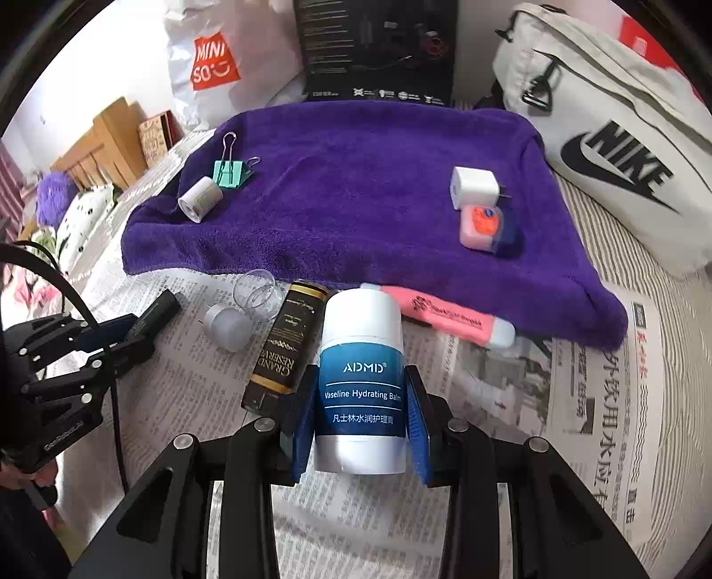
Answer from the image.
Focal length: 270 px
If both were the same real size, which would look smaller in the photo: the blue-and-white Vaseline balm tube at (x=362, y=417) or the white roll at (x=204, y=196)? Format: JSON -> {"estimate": "the white roll"}
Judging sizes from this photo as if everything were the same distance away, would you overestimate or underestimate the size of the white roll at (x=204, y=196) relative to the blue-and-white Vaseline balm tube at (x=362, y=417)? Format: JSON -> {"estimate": "underestimate"}
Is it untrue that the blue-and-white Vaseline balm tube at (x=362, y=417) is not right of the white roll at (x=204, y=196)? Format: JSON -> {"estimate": "yes"}
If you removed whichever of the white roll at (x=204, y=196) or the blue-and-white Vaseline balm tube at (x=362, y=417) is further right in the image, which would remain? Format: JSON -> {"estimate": "the white roll"}
